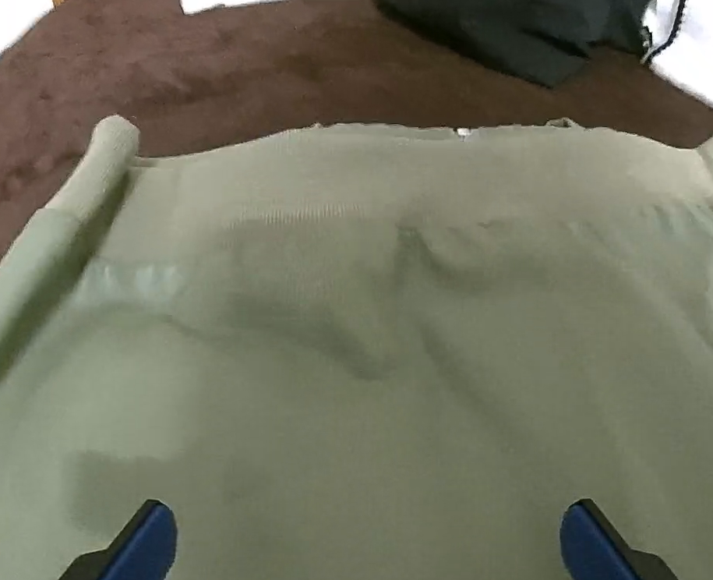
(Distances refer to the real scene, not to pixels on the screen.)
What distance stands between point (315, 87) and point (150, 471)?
28.4 centimetres

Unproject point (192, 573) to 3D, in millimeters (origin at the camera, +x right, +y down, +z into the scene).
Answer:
(-53, 88, 127)

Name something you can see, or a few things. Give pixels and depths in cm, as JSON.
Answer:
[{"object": "brown bedspread", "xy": [204, 66], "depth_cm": 36.3}, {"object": "olive green jacket", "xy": [360, 362], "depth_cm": 17.7}]

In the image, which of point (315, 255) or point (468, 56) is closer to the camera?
point (315, 255)

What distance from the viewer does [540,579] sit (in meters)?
0.127

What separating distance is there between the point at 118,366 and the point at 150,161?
0.134 meters

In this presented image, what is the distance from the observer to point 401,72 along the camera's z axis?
1.161 feet

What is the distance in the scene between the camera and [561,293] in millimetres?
200

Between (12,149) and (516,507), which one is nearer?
(516,507)

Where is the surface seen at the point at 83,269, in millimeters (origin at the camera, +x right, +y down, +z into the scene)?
(-127, -14, 200)

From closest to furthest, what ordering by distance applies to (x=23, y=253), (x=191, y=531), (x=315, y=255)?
(x=191, y=531) < (x=23, y=253) < (x=315, y=255)

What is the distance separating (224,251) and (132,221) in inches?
2.29

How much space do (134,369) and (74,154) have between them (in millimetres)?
206

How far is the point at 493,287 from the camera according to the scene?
0.662 feet

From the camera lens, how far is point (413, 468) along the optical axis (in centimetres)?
15.2

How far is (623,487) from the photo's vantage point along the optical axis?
0.481 ft

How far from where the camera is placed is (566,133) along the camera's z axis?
24.9 cm

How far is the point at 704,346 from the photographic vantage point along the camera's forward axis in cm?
18.4
